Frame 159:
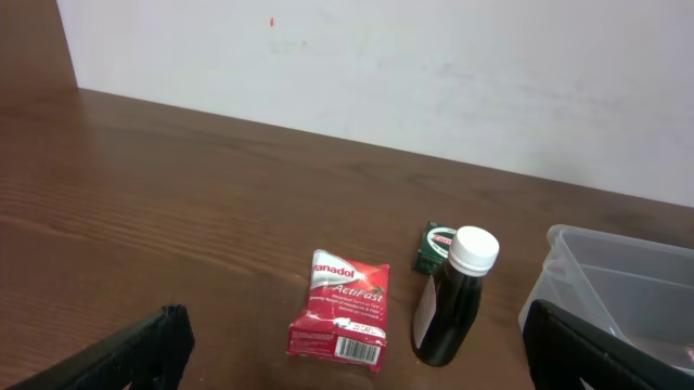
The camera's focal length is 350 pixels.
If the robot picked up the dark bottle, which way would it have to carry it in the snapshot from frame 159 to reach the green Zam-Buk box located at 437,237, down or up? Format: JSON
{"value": "up"}

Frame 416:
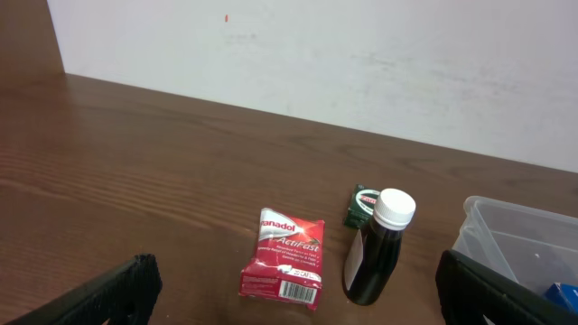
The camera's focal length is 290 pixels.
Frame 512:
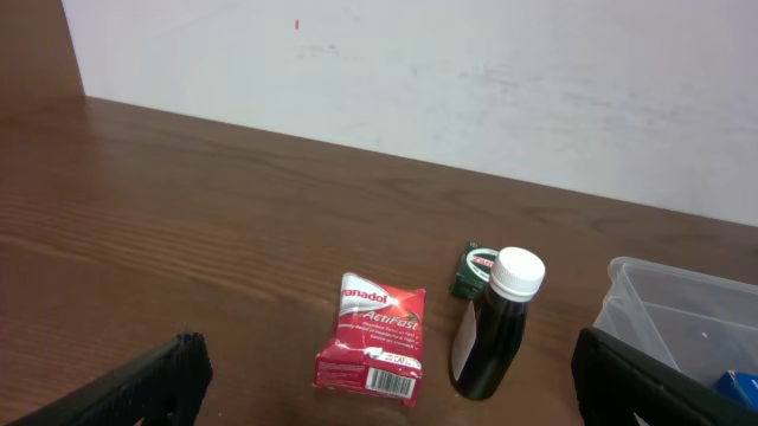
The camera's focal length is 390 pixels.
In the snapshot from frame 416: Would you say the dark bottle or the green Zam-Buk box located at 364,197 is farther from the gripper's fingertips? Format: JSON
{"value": "green Zam-Buk box"}

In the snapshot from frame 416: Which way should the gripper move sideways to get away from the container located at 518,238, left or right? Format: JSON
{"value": "left"}

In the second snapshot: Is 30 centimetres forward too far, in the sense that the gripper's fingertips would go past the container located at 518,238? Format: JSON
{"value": true}

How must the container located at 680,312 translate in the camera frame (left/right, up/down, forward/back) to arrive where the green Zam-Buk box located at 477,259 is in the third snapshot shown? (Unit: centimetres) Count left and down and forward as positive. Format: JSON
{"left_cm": 13.2, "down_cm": -3.0, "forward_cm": 8.5}

